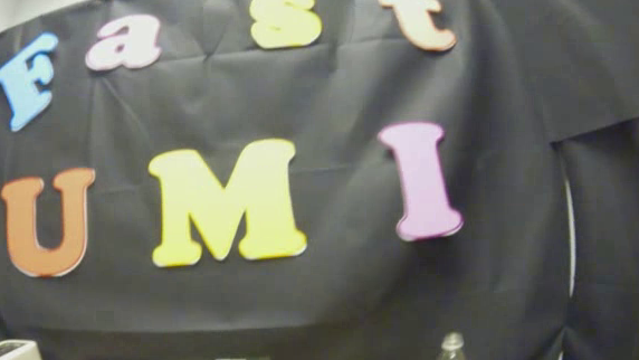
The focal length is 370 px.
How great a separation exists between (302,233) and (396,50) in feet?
2.023

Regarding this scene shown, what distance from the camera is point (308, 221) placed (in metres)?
0.819

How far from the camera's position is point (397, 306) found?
788 mm

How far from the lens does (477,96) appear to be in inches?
35.65

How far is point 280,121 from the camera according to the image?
0.877m

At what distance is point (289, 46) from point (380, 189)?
0.491 metres

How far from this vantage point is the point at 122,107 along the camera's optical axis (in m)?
0.834

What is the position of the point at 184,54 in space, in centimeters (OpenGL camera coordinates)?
(-34.9, 41.3, -90.7)

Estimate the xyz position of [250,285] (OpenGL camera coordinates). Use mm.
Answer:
(-150, -268, -767)

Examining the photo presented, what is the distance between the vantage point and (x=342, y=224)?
817 millimetres

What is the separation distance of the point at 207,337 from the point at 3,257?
62.0cm

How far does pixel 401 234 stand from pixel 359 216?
111mm

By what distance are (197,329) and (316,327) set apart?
27.8 centimetres

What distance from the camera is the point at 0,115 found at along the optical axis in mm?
721

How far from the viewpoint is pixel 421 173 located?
0.855m

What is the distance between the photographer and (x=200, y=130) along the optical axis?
85.2cm

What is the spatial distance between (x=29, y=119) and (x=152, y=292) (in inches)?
25.40

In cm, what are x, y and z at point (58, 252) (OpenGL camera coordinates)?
(-64.5, -18.5, -71.1)
